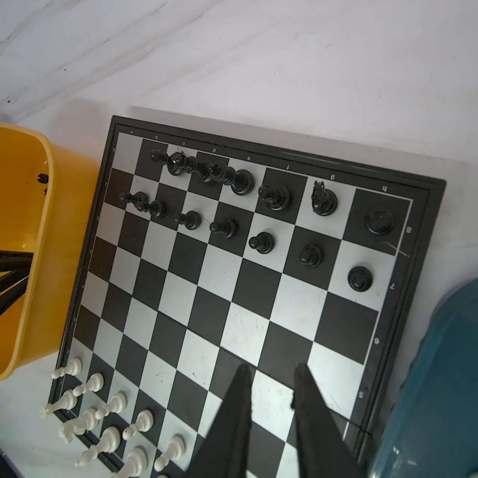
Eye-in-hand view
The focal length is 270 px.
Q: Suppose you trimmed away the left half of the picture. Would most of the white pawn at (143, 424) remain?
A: no
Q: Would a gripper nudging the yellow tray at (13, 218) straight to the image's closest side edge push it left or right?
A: left
